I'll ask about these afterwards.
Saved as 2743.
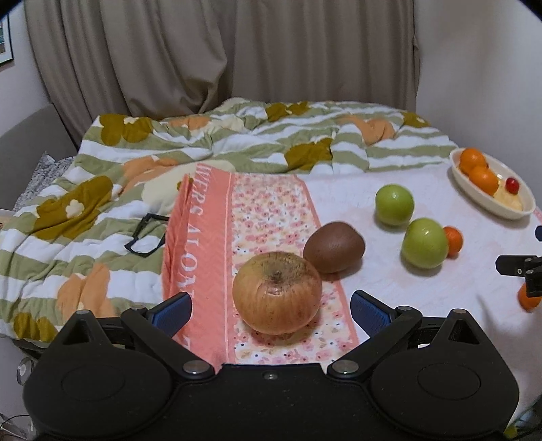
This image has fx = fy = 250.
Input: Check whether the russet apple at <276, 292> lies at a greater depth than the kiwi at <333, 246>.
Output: no
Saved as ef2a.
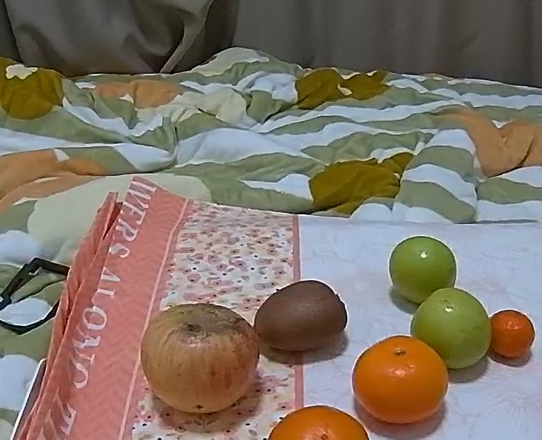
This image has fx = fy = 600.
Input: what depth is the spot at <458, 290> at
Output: about 394 millimeters
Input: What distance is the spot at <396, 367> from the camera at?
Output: about 345 millimeters
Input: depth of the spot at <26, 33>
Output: about 1452 millimeters
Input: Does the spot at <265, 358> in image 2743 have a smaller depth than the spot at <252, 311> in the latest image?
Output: yes
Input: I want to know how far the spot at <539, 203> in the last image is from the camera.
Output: about 981 millimeters
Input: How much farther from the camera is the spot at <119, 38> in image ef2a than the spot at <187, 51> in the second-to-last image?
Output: 553 millimeters
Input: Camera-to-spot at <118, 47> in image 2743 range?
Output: about 832 millimeters
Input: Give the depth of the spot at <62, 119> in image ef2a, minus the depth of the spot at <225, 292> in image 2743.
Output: 868 millimeters
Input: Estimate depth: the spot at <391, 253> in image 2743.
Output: about 270 millimeters
